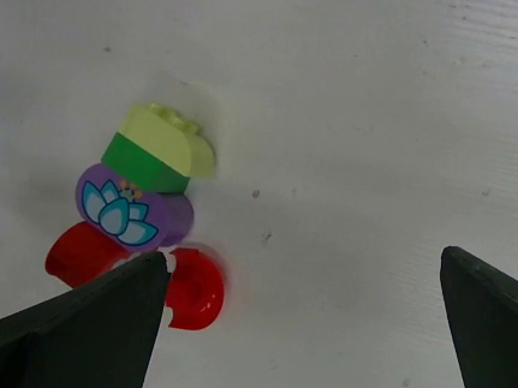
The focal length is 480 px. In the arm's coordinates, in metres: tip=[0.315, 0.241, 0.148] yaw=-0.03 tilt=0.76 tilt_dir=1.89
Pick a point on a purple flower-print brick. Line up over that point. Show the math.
Purple flower-print brick: pixel (142, 219)
Going straight down, the gripper lands at: (377, 198)
Offset right in the image ≈ -0.127 m
Offset up in the image ≈ -0.012 m
Image right, in the arm's axes = (cos(yaw), sin(yaw)) = (cos(-0.03), sin(-0.03)) = (1.000, -0.030)
Image up, in the arm's axes = (-sin(yaw), cos(yaw)) = (0.030, 1.000)
Move = offset right · image right + offset up · image up = -0.127 · (1.000, -0.030) + (-0.012) · (0.030, 1.000) = (-0.127, -0.008) m
New position = tip + move = (0.315, 0.241) + (-0.127, -0.008) = (0.188, 0.233) m
Length of the move = √((-0.127)² + (-0.008)²) = 0.127 m
Lined up before moving (within 0.02 m)? 0.127 ≥ 0.02, so no
